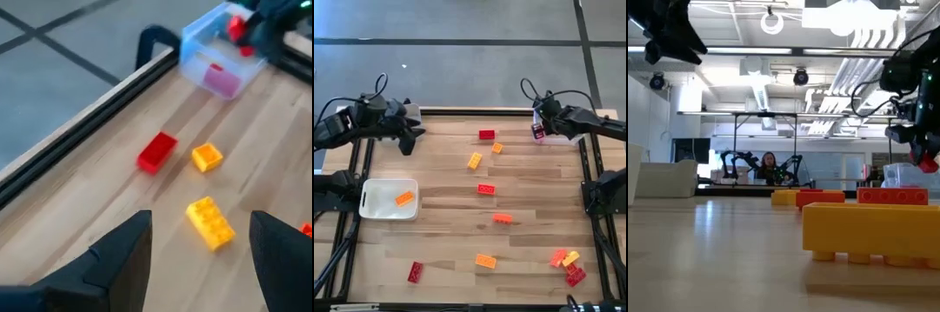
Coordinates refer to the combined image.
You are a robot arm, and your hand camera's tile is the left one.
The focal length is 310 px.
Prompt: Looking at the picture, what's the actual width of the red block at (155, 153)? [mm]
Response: About 35 mm.

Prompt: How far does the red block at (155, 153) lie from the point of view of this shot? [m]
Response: About 0.443 m.

